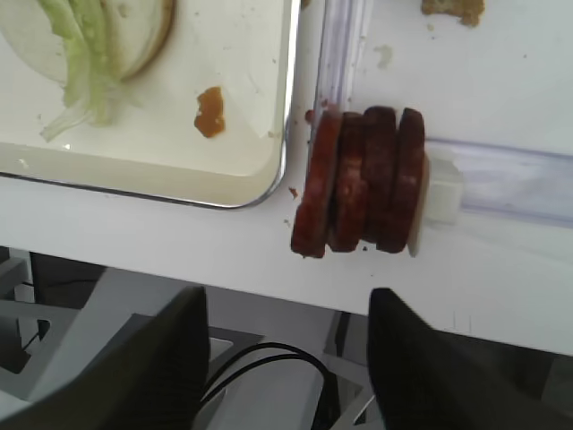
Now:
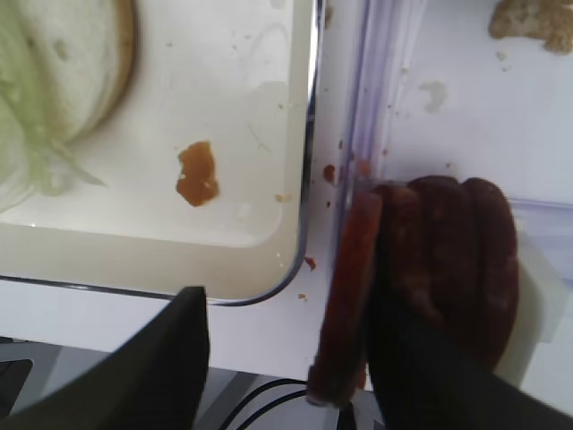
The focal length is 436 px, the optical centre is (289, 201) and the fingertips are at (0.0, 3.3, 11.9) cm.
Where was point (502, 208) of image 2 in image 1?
[418, 121]
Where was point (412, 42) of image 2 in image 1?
[368, 16]
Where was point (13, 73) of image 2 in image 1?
[91, 17]
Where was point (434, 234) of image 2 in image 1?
[367, 132]
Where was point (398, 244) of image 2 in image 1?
[344, 137]
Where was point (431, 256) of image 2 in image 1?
[364, 146]
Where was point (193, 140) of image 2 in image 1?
[209, 85]
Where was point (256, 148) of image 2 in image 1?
[254, 93]
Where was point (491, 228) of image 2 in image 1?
[407, 131]
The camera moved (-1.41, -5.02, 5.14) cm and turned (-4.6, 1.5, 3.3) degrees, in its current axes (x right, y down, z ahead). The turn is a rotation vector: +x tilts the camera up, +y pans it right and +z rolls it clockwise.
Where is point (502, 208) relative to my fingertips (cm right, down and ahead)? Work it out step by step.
Match in image 1: (418, 121)
Lens distortion: small
Corrected for the turn = (418, 121) rotated by (4.6, -1.5, -3.3) degrees = (402, 78)
Parallax in y = 78 - 208 = -130 px
Pixels from centre = 78 - 201 = -123 px
Depth = (focal length * move down - pixels from centre * move ahead) / parallax = (436 * (-5.02) - (-123) * 5.14) / (-130) = (-2188.72 - (-632.22)) / (-130) = -1556.5 / (-130) = 12.0 cm
Right of the camera = (x - centre x) * depth / focal length = (502 - 289) * 12.0 / 436 = 5.9 cm
Down from the camera = (y - centre y) * depth / focal length = (208 - 201) * 12.0 / 436 = 0.2 cm
From the fingertips = (right, down, depth) - fingertips = (5.9, 0.2, 12.0) - (0.0, 3.3, 11.9) = (5.9, -3.1, 0.1) cm
Between the fingers? no
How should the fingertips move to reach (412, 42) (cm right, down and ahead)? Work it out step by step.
Match in image 1: (368, 16)
Lens distortion: small
Corrected for the turn = (368, 16) rotated by (4.6, -1.5, -3.3) degrees = (347, -30)
Parallax in y = -30 - 42 = -72 px
Pixels from centre = -30 - 201 = -231 px
Depth = (focal length * move down - pixels from centre * move ahead) / parallax = (436 * (-5.02) - (-231) * 5.14) / (-72) = (-2188.72 - (-1187.34)) / (-72) = -1001.38 / (-72) = 13.9 cm
Right of the camera = (x - centre x) * depth / focal length = (412 - 289) * 13.9 / 436 = 3.9 cm
Down from the camera = (y - centre y) * depth / focal length = (42 - 201) * 13.9 / 436 = -5.1 cm
From the fingertips = (right, down, depth) - fingertips = (3.9, -5.1, 13.9) - (0.0, 3.3, 11.9) = (3.9, -8.4, 2.0) cm
Between the fingers? no
